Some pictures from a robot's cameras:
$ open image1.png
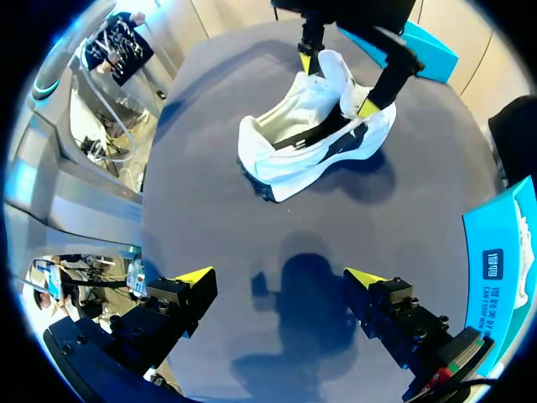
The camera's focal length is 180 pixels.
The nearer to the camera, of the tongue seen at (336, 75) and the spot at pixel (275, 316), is the tongue seen at (336, 75).
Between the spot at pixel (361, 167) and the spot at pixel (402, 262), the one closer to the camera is the spot at pixel (402, 262).
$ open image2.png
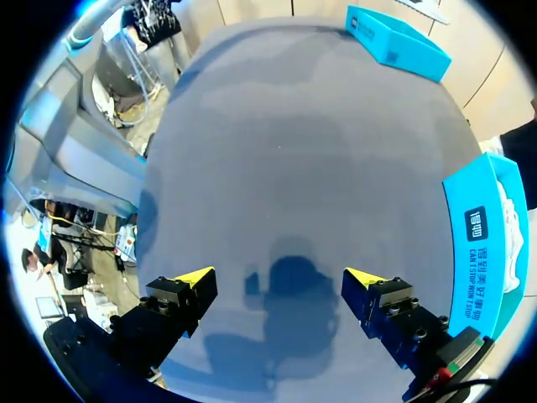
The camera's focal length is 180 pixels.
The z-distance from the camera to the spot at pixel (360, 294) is 8.8 cm.
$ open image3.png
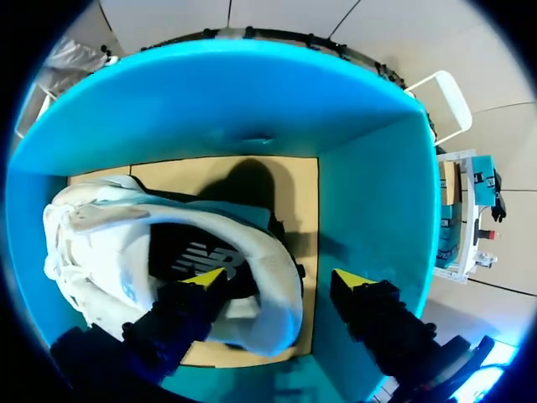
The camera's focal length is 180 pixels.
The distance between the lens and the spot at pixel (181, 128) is 8.7 cm.
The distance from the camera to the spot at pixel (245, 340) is 7.5 cm.
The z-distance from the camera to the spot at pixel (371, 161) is 10.9 cm.
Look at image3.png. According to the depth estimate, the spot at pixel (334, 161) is 15.8 cm from the camera.
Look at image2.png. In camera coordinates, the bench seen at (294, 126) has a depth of 29.9 cm.
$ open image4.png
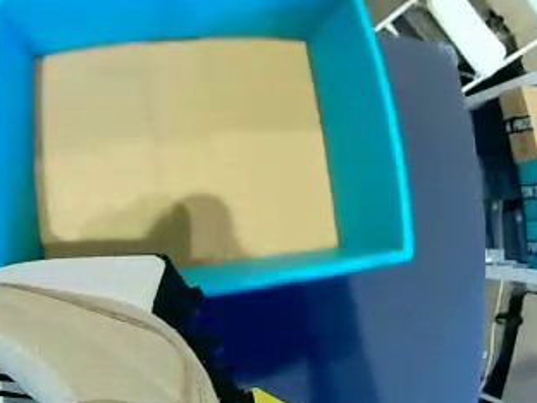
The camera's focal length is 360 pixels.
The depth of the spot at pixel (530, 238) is 117.9 cm.
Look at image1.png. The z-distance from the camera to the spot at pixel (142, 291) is 66.3 cm.
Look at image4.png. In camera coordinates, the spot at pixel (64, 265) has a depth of 10.9 cm.
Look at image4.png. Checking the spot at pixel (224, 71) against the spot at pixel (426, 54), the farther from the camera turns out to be the spot at pixel (426, 54).
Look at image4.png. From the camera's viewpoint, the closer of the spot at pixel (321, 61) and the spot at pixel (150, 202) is the spot at pixel (150, 202).
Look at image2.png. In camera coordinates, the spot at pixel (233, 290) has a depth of 23.9 cm.
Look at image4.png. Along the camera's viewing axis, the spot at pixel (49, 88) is 35.8 cm out.
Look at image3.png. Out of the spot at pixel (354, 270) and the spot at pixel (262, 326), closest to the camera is the spot at pixel (262, 326).
